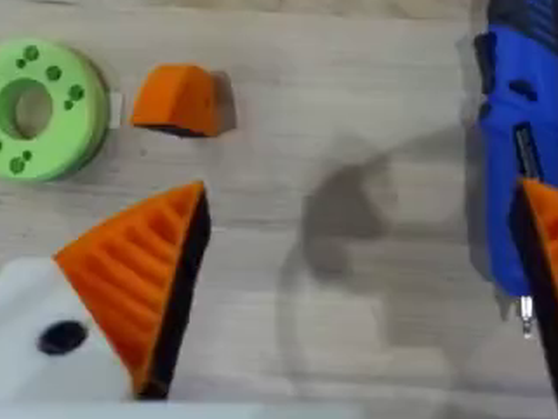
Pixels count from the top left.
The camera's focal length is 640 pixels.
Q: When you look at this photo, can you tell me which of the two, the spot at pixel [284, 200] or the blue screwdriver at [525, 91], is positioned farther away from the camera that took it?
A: The spot at pixel [284, 200].
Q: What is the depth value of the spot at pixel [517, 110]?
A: ~336 millimetres.
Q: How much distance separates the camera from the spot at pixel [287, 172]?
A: ~400 millimetres.
